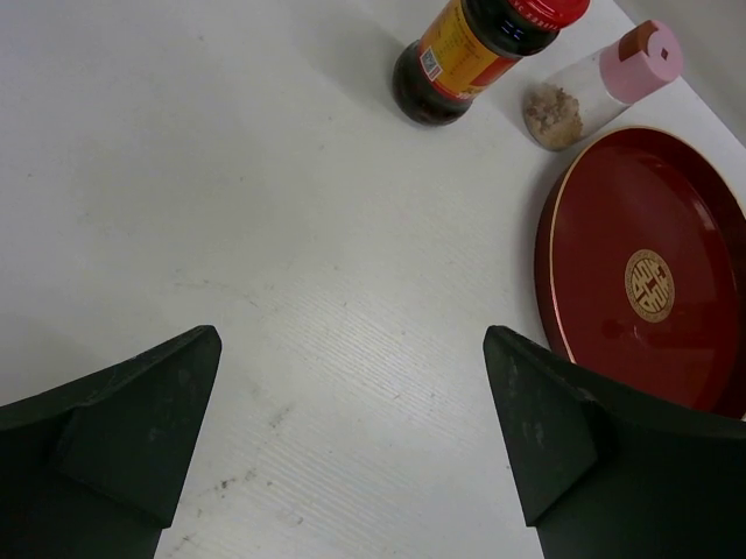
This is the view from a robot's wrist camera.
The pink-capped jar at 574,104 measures 5 cm across.
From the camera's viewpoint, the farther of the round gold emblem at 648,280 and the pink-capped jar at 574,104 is the round gold emblem.
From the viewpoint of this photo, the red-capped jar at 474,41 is 27 cm away.
